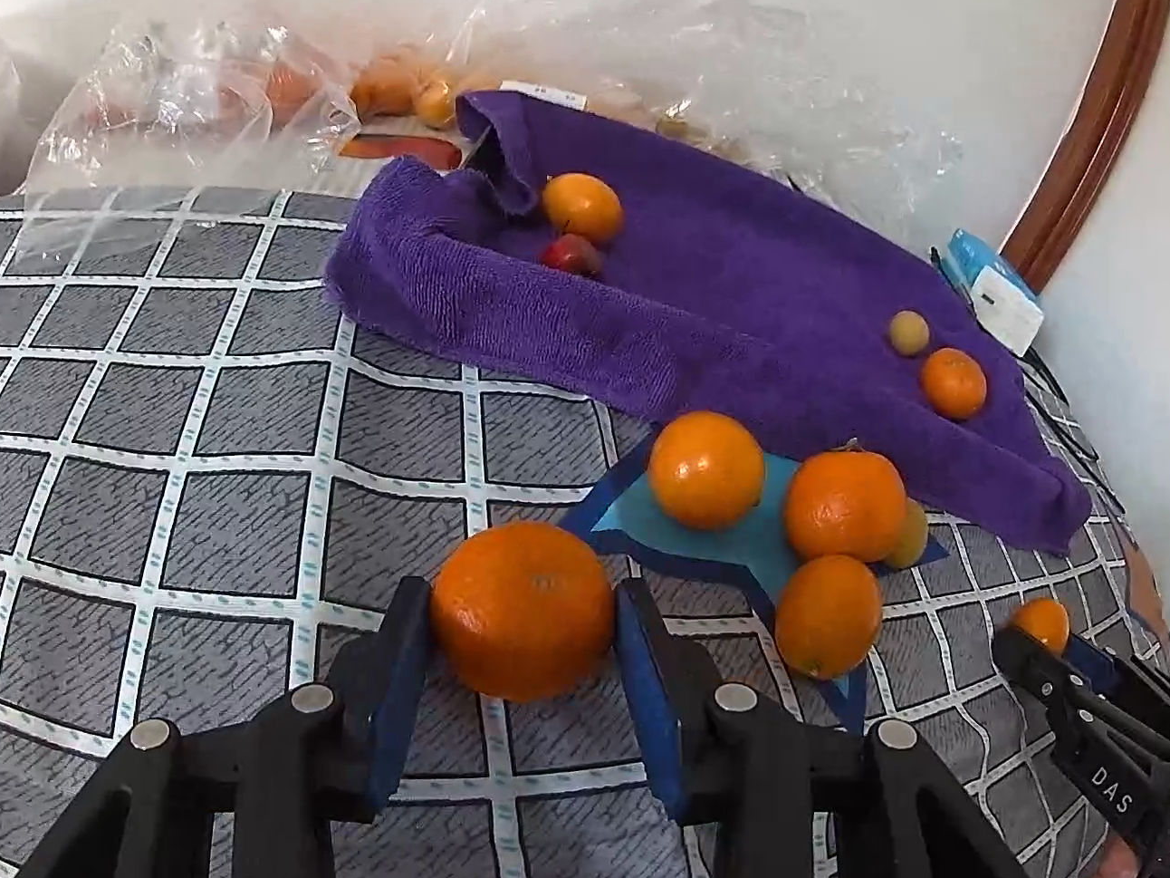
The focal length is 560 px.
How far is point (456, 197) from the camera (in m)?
0.169
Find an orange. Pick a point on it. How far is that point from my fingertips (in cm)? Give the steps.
Where the fingertips would meet: at (521, 595), depth ≈ 13.1 cm
Orange: at (523, 596), depth ≈ 10.4 cm
Forward = object depth − fingertip depth = 10.4 − 13.1 = -2.7 cm
Right of the fingertips ≈ 0.0 cm
Down from the fingertips ≈ -0.7 cm
Total distance = √(forward² + right² + down²) = √((-2.7)² + 0.0² + (-0.7)²) = 2.8 cm
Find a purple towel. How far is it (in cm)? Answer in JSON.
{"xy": [740, 297], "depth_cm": 24.8}
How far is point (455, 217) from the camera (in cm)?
16.4
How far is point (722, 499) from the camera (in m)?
0.145
